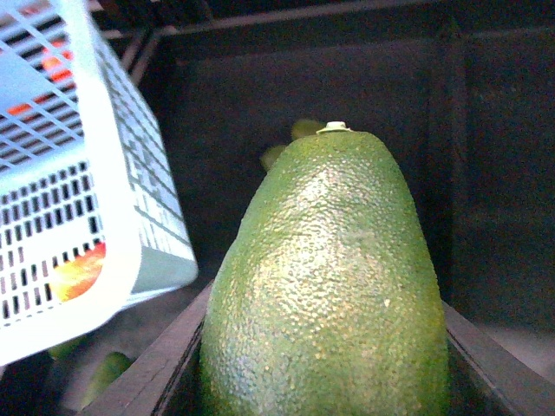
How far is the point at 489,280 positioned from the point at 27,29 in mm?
528

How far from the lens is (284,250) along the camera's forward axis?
68mm

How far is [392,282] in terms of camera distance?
6.5 centimetres

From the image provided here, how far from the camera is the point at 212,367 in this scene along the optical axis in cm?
6.7

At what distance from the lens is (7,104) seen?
346 mm

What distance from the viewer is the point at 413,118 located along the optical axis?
53.2 centimetres

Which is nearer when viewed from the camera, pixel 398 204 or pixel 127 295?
pixel 398 204

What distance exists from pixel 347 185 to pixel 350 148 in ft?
0.04

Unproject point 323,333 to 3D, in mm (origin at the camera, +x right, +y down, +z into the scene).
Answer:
(8, 21, 61)

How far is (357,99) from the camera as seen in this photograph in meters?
0.58

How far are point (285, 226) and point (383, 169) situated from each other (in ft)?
0.09

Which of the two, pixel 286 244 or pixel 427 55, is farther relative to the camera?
pixel 427 55

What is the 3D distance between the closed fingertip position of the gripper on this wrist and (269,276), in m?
0.04

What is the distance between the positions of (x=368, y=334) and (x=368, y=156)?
0.132 feet

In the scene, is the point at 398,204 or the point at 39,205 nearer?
the point at 398,204

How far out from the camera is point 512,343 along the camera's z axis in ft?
1.19

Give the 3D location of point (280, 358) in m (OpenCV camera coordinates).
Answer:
(0.000, 0.026, 0.060)

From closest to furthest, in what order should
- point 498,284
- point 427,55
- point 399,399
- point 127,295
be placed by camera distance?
point 399,399
point 127,295
point 498,284
point 427,55

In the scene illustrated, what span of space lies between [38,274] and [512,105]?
0.67m

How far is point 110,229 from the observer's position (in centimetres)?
18.3

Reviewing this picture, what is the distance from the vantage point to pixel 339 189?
2.86 inches

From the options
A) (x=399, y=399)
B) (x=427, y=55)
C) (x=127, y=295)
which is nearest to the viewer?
(x=399, y=399)

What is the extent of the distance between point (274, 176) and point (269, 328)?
0.04 metres

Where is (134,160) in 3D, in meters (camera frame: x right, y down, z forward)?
(-0.101, -0.036, 0.242)

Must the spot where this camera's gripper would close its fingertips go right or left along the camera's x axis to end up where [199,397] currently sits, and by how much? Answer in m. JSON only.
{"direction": "left", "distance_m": 0.024}

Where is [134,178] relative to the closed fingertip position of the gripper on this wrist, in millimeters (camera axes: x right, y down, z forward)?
(-103, -45, 128)

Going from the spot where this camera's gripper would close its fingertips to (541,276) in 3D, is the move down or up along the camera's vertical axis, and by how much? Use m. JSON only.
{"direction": "down", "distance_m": 0.051}
